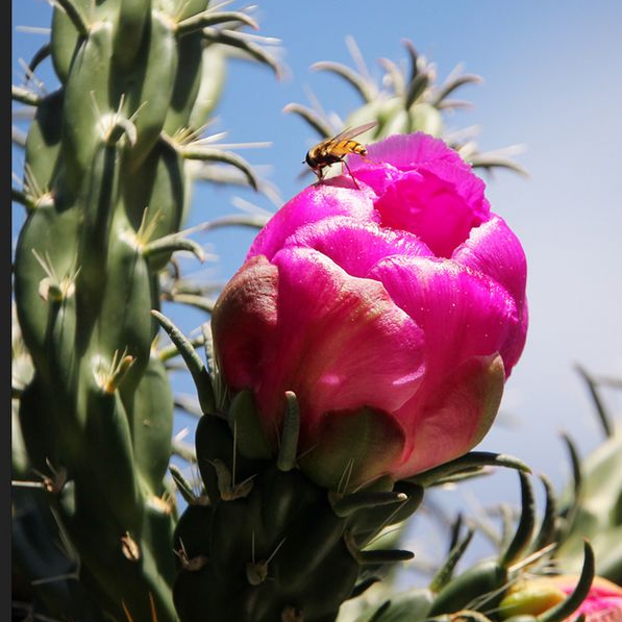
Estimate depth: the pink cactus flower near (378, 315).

227 millimetres

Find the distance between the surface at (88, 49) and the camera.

278 millimetres

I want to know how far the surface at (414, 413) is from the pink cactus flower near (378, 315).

14 millimetres

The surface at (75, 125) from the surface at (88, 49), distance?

12 millimetres

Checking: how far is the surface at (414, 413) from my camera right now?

233 millimetres

